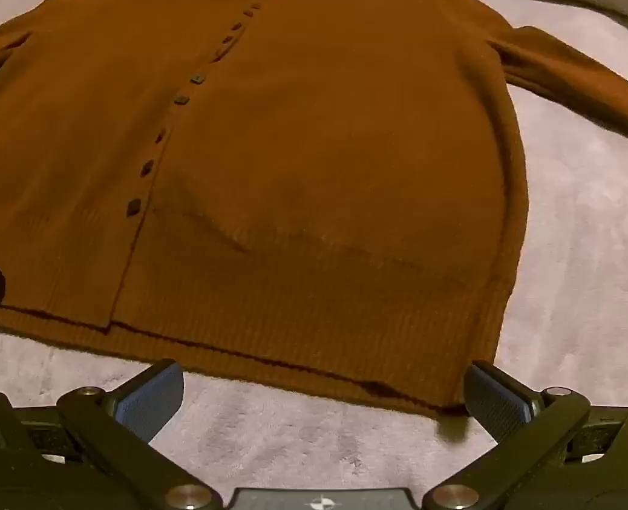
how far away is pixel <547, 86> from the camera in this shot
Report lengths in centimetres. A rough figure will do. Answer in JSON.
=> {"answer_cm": 32}
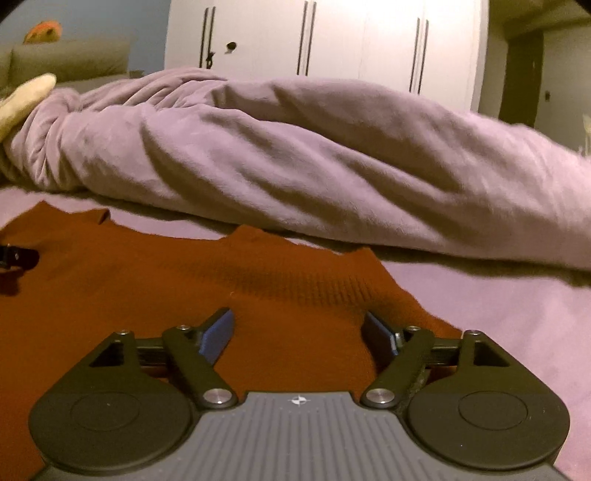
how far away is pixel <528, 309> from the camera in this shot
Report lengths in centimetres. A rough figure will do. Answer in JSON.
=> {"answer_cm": 17}
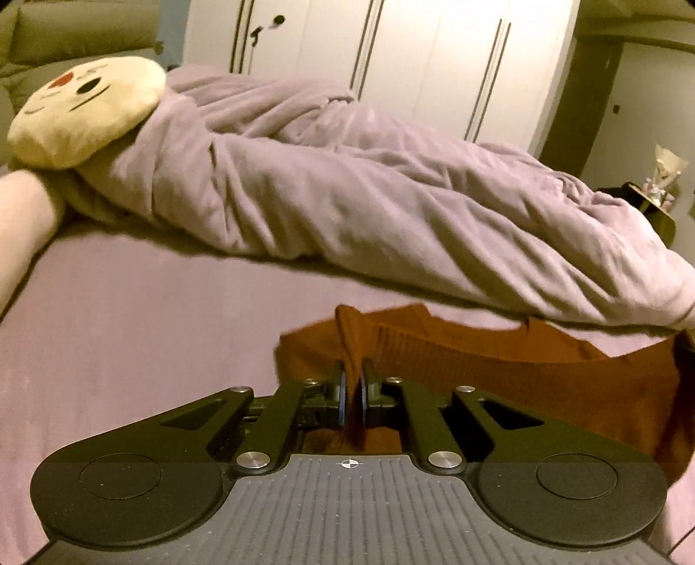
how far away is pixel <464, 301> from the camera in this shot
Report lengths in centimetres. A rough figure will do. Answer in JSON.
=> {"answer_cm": 43}
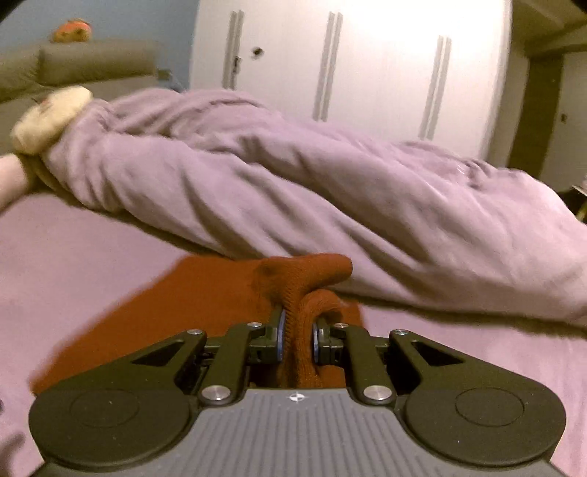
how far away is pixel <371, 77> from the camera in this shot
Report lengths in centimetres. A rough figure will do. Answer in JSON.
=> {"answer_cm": 160}
